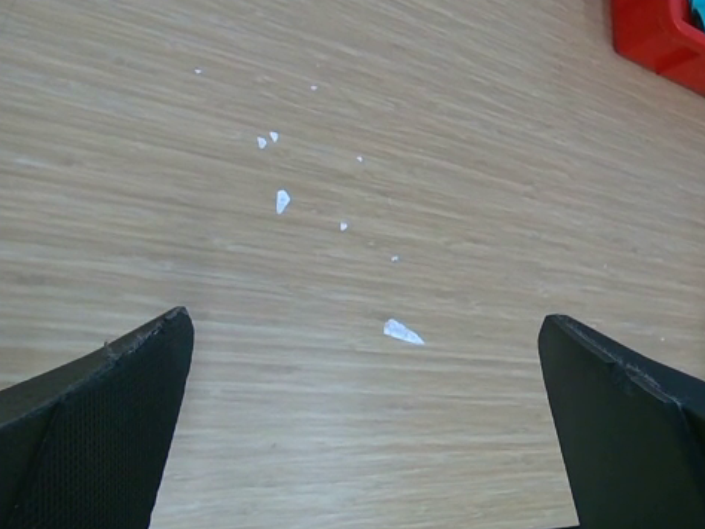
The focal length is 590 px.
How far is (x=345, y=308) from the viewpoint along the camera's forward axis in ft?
1.312

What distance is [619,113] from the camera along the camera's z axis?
58.4 centimetres

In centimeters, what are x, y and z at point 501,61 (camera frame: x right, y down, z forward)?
(13.4, -18.2, 51.3)

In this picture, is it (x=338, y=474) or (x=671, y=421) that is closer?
(x=671, y=421)

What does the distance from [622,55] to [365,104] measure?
1.114 feet

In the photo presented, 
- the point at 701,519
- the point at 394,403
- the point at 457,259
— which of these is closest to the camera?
the point at 701,519

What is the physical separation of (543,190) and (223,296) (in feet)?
0.990

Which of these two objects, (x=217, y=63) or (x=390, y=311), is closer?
(x=217, y=63)

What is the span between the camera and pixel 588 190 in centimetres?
54.1

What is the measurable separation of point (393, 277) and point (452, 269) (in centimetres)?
5.5

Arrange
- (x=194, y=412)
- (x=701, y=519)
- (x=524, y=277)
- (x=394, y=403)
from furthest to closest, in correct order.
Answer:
(x=524, y=277) > (x=394, y=403) > (x=194, y=412) > (x=701, y=519)

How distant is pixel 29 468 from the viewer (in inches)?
3.23

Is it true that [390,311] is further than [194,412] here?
Yes

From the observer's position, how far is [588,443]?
0.117 meters

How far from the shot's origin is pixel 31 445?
0.083m

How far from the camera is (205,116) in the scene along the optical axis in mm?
375

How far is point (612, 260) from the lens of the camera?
1.771 feet

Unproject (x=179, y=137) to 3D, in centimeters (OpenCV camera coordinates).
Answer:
(-10.7, -7.9, 36.5)

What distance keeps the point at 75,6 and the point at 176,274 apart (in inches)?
6.66

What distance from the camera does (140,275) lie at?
0.341 metres

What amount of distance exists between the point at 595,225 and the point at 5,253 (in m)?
0.469

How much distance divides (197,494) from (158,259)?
136 millimetres

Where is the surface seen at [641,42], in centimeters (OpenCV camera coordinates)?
(29.3, -22.5, 56.8)
